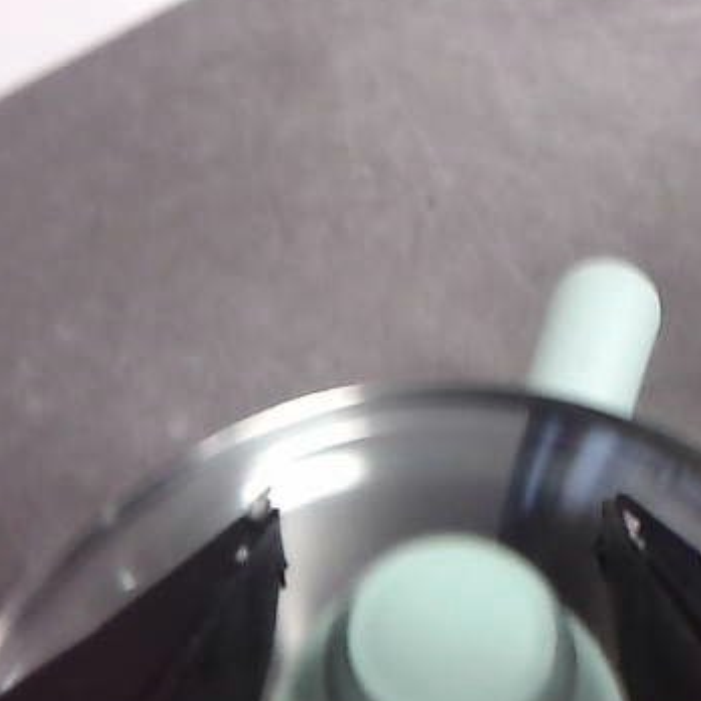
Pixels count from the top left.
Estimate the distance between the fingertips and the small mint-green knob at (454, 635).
Approximately 0.6in
